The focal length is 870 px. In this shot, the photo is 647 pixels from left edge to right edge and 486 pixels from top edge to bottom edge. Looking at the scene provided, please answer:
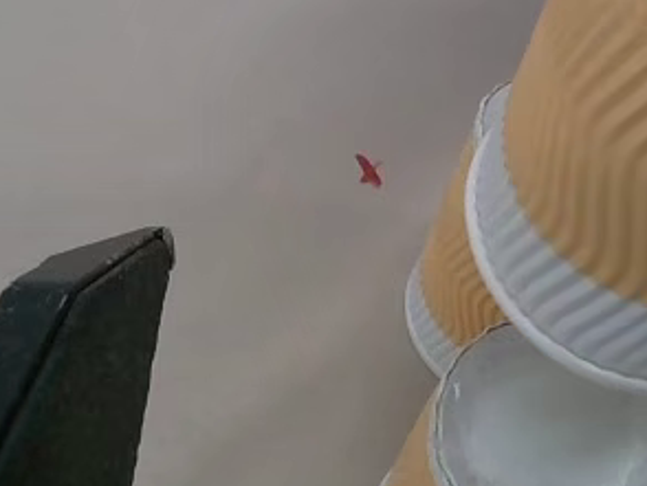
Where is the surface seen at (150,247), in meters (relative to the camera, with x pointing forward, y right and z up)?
(0.100, -0.019, 0.000)

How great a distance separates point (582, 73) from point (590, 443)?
7.6 centimetres

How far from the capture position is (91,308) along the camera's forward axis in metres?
0.080

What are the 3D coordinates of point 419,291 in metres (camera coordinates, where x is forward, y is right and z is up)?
(0.261, 0.029, -0.014)

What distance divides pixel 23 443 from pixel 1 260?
0.758ft

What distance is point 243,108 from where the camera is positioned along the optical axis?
0.323m

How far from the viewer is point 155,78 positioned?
1.088 ft

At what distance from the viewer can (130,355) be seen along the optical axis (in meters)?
0.090

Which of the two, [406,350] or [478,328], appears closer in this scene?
[478,328]

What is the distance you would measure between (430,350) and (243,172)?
9.4cm

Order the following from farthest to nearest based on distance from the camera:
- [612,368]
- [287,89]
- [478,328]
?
1. [287,89]
2. [478,328]
3. [612,368]

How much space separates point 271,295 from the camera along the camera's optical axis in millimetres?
277

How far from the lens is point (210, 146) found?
312 millimetres

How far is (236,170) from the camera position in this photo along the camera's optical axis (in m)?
0.306

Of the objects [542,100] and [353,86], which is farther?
[353,86]

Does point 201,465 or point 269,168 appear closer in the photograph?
point 201,465

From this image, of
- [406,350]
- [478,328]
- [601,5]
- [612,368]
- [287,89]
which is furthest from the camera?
[287,89]

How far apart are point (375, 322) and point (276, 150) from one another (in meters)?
0.077

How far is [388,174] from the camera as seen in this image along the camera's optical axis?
0.307 metres

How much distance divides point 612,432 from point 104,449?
0.110 metres

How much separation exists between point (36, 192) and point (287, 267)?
0.089m

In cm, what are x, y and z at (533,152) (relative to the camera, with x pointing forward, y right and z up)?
(13.6, 3.3, 1.4)

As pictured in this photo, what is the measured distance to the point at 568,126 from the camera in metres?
0.125
